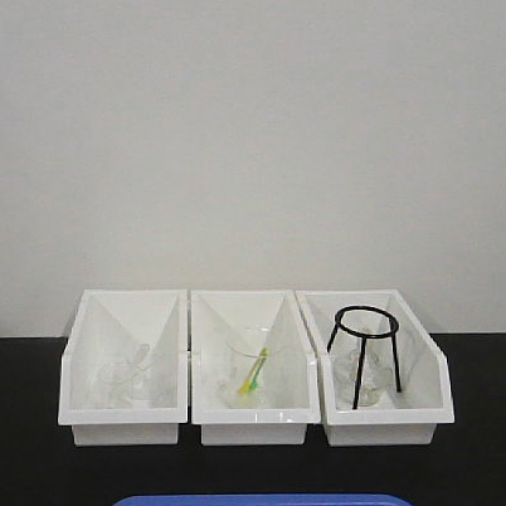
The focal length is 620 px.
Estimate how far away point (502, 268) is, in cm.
99.5
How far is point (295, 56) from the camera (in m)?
0.851
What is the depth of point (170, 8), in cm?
82.5
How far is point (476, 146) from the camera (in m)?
0.914
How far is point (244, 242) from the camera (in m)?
0.961
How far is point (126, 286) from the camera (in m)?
0.983
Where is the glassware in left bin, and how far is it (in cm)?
(130, 384), 88.0 cm
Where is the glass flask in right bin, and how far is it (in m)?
(378, 393), 0.869 m
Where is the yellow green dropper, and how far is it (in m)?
(249, 385), 0.860 m
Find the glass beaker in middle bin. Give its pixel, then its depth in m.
(251, 358), 0.943 m
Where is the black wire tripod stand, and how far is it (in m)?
(339, 327), 0.927 m
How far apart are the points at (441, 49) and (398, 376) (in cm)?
46.0
